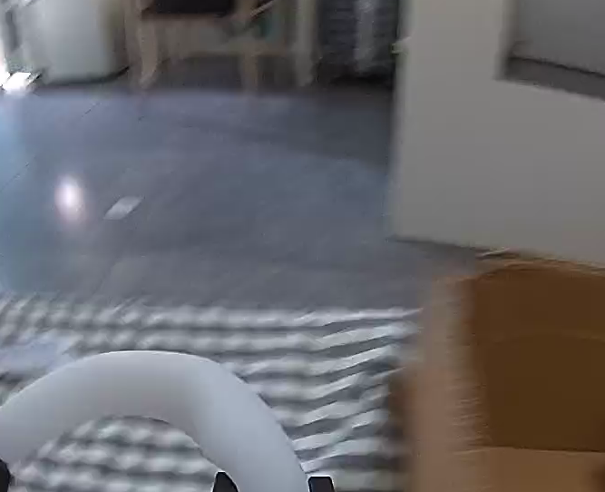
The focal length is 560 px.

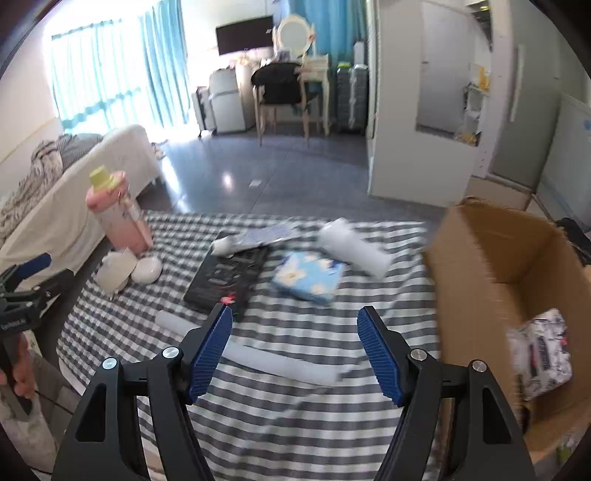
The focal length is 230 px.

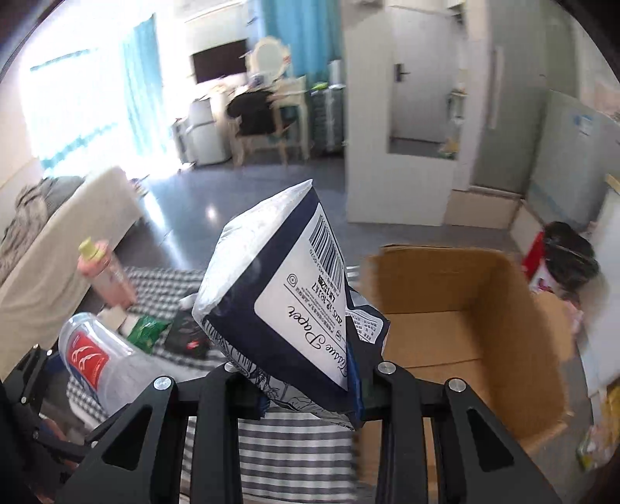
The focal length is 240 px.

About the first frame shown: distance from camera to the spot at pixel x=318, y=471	27.4 centimeters
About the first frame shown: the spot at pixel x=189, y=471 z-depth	28.8 centimeters
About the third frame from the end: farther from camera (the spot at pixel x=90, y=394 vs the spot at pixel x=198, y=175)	The spot at pixel x=198, y=175
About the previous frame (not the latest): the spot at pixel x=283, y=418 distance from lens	16.8 centimeters
